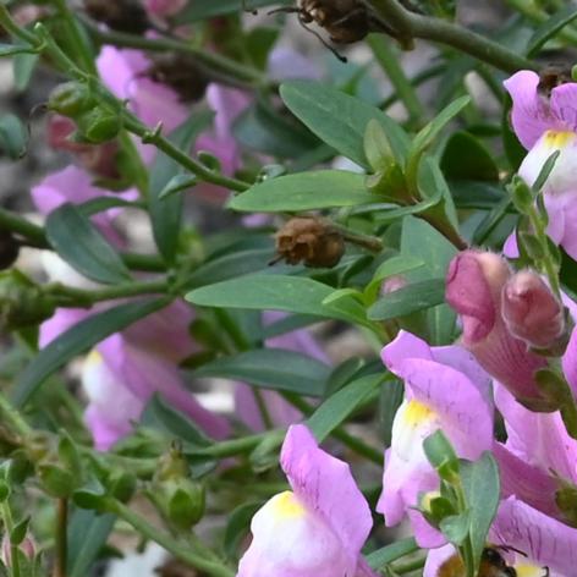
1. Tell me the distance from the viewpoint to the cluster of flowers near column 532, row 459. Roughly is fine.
28cm.
